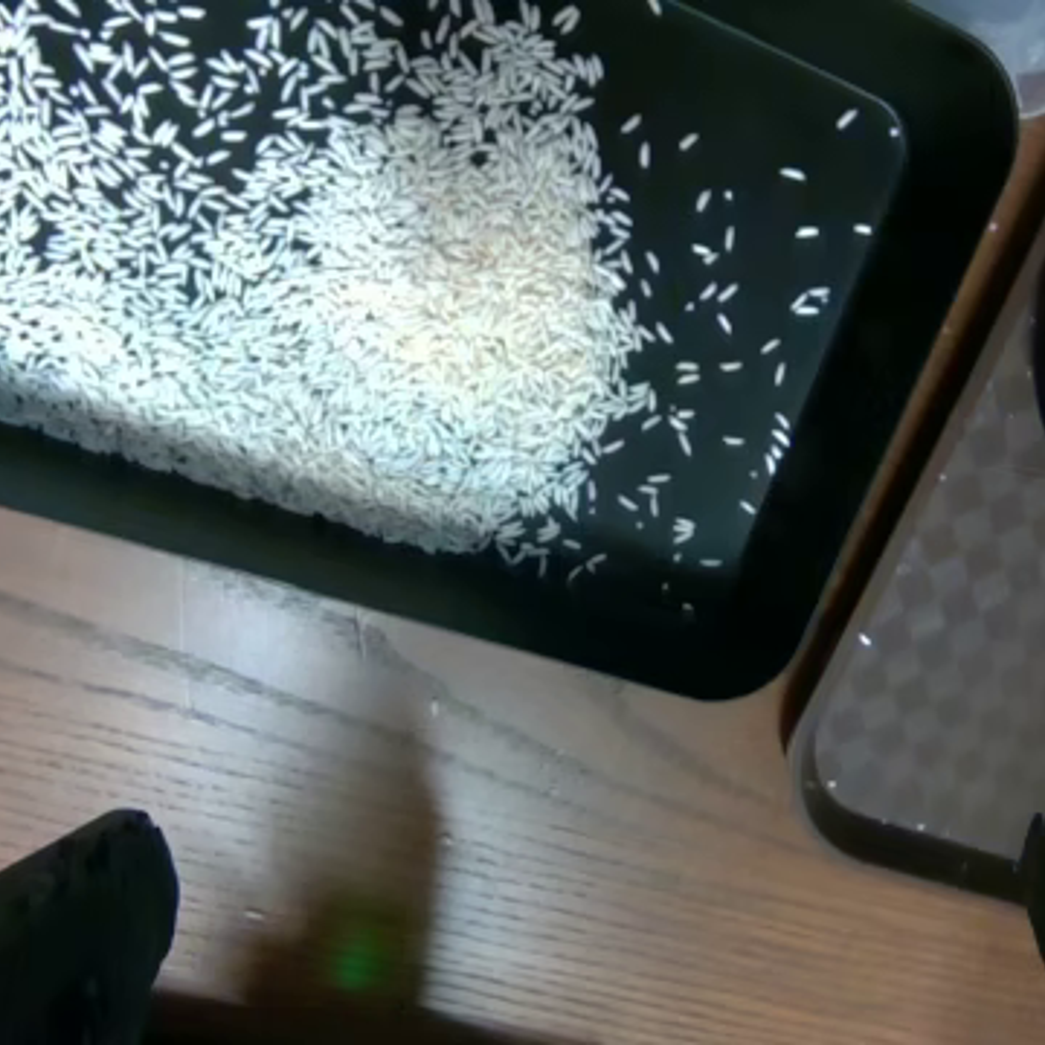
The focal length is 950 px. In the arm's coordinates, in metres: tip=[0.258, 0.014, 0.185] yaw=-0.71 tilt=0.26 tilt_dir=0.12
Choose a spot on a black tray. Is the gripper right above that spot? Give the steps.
Black tray: pixel (738, 71)
Where the gripper would land: (473, 469)
Gap right in the image: about 0.074 m
Gap up in the image: about 0.111 m
Image right, in the arm's axes = (cos(yaw), sin(yaw)) = (cos(-0.71), sin(-0.71)) = (0.758, -0.652)
Image up, in the arm's axes = (-sin(yaw), cos(yaw)) = (0.652, 0.758)
Move = gap right * image right + gap up * image up = 0.074 * (0.758, -0.652) + 0.111 * (0.652, 0.758) = (0.128, 0.036) m
New position = tip + move = (0.258, 0.014) + (0.128, 0.036) = (0.386, 0.050) m
Length of the move = sqrt(0.128^2 + 0.036^2) = 0.133 m
Lined up (within 0.02 m)? 0.133 >= 0.02, so no
